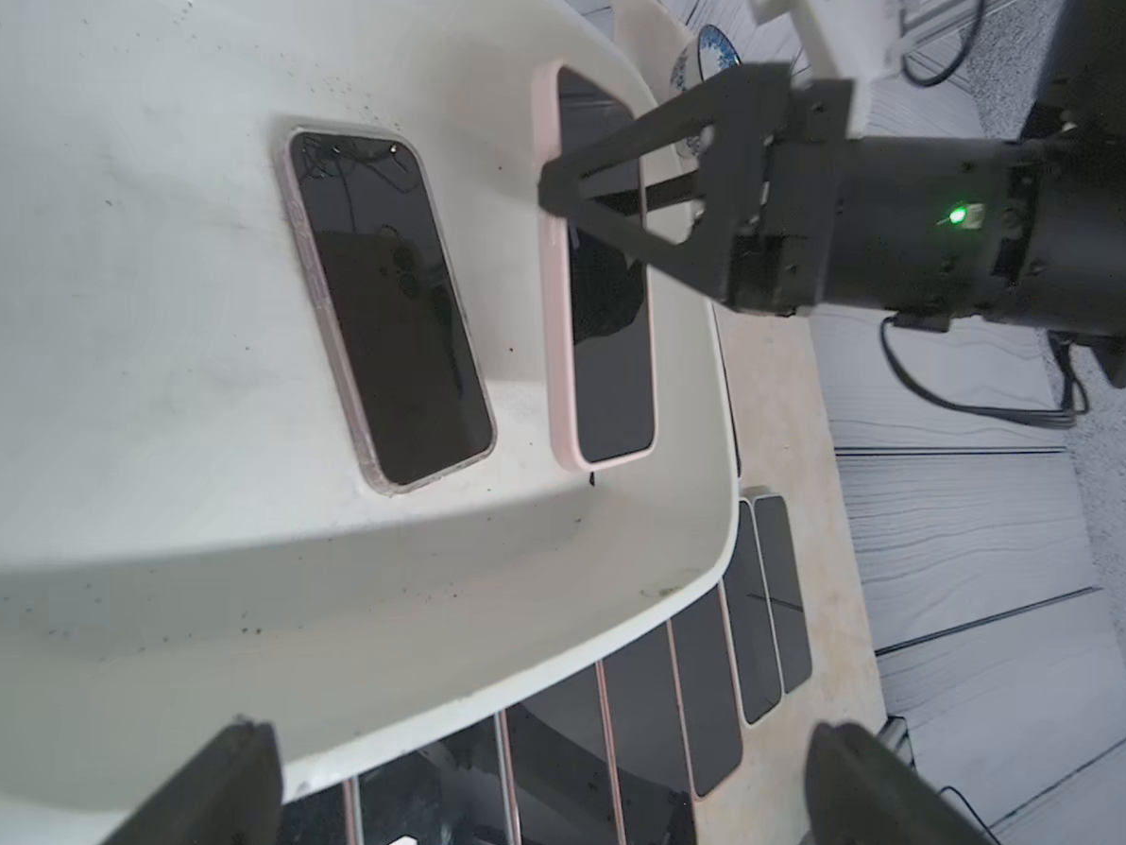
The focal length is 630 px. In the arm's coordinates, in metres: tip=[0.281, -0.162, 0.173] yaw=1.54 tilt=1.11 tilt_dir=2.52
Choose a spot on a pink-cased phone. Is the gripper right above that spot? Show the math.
Pink-cased phone: pixel (605, 371)
Going straight down, the gripper lands at: (158, 692)
Error right in the picture: about 0.117 m
Error up in the picture: about 0.105 m
Picture right, in the arm's axes = (cos(yaw), sin(yaw)) = (cos(1.54), sin(1.54)) = (0.031, 1.000)
Picture up, in the arm's axes = (-sin(yaw), cos(yaw)) = (-1.000, 0.031)
Move = error right * picture right + error up * picture up = 0.117 * (0.031, 1.000) + 0.105 * (-1.000, 0.031) = (-0.101, 0.120) m
Goal = tip + move = (0.281, -0.162) + (-0.101, 0.120) = (0.180, -0.042) m
Length of the move = sqrt((-0.101)^2 + 0.120^2) = 0.157 m
Lined up (within 0.02 m)? 0.157 >= 0.02, so no
